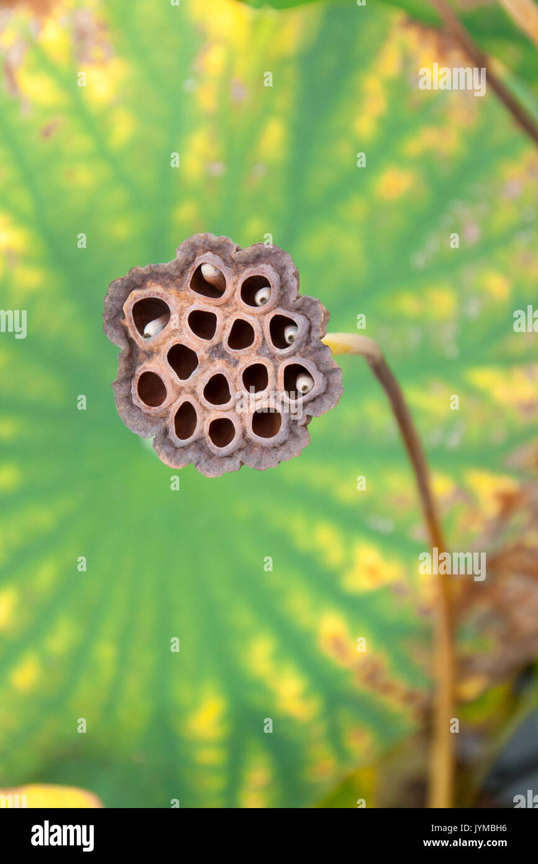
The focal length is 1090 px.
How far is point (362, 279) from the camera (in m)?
0.51
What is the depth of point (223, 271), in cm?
39.5
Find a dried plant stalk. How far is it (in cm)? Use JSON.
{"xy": [434, 533], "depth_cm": 51.1}
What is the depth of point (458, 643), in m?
0.53
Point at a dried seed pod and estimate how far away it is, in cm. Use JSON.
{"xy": [220, 355], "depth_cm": 40.1}
